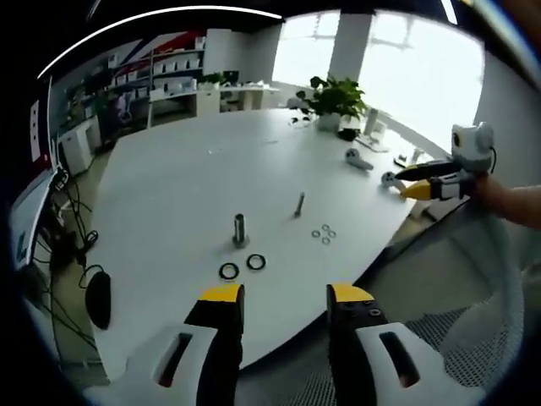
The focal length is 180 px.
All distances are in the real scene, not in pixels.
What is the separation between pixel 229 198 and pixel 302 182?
21.3 cm

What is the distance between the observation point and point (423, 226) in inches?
65.69

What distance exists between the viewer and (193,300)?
9.02 inches

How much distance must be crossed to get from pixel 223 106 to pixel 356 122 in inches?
153.35

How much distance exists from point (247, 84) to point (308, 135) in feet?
9.872

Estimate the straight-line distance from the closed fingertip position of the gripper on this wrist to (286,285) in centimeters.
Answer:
17.5

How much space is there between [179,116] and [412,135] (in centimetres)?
473.6

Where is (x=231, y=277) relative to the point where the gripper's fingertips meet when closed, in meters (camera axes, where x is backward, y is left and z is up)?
(-0.147, 0.083, -0.068)

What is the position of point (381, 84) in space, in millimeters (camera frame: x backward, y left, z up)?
(-1821, -1406, 1740)

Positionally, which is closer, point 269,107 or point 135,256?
point 135,256

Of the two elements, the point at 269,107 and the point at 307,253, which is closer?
the point at 307,253

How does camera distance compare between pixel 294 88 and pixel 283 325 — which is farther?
pixel 294 88

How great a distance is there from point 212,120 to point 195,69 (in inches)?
172.39

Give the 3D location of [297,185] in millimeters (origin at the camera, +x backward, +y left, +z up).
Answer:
(-497, -40, 58)

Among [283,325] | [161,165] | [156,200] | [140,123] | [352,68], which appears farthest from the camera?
[140,123]

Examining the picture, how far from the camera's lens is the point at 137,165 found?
47.7 centimetres

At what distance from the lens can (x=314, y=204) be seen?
0.446m

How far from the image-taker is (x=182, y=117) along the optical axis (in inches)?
133.40

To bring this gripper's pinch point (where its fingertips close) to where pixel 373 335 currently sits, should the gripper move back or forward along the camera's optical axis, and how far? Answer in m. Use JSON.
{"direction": "back", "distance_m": 0.070}

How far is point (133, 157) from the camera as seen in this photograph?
51.4 cm

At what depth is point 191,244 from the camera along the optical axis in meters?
0.306

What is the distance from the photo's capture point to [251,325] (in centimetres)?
21.9

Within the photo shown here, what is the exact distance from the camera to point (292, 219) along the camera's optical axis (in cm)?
39.5

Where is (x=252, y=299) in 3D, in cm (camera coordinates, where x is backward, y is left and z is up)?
(-25.1, 4.8, -14.6)

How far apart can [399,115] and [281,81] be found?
8.958 ft

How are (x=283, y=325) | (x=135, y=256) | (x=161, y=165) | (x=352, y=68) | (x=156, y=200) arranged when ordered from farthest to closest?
(x=352, y=68), (x=161, y=165), (x=156, y=200), (x=135, y=256), (x=283, y=325)

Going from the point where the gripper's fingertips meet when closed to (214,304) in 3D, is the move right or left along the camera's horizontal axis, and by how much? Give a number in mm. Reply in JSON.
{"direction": "left", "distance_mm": 32}
